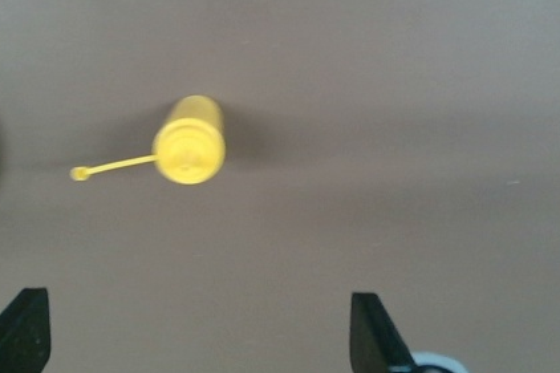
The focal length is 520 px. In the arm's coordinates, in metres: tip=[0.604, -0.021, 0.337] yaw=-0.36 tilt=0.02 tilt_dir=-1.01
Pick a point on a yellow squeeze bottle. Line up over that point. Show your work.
Yellow squeeze bottle: pixel (189, 144)
Where the gripper would land: (214, 166)
Error right in the image ≈ -0.017 m
Error up in the image ≈ 0.017 m
Image right, in the arm's axes = (cos(yaw), sin(yaw)) = (cos(-0.36), sin(-0.36)) = (0.936, -0.352)
Image up, in the arm's axes = (-sin(yaw), cos(yaw)) = (0.352, 0.936)
Move = error right · image right + error up · image up = -0.017 · (0.936, -0.352) + 0.017 · (0.352, 0.936) = (-0.010, 0.022) m
Goal = tip + move = (0.604, -0.021) + (-0.010, 0.022) = (0.594, 0.001) m
Distance to move = √((-0.010)² + 0.022²) = 0.024 m
Lined up before the move (within 0.02 m)? 0.024 ≥ 0.02, so no
